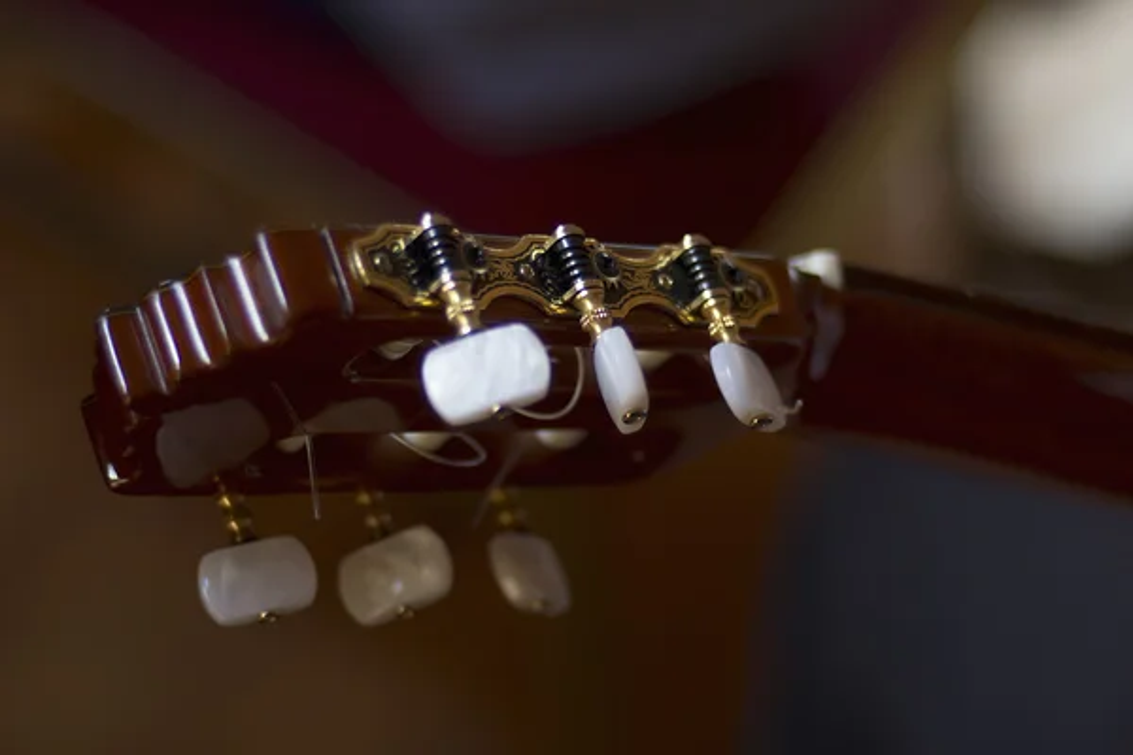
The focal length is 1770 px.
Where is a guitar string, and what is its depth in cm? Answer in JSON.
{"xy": [308, 452], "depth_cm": 40.6}
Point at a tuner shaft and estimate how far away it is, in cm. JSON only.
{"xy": [599, 325], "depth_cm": 36.9}
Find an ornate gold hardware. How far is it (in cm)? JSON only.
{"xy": [531, 280], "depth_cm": 37.4}
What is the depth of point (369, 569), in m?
0.421
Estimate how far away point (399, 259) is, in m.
0.364
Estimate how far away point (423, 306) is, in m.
0.362
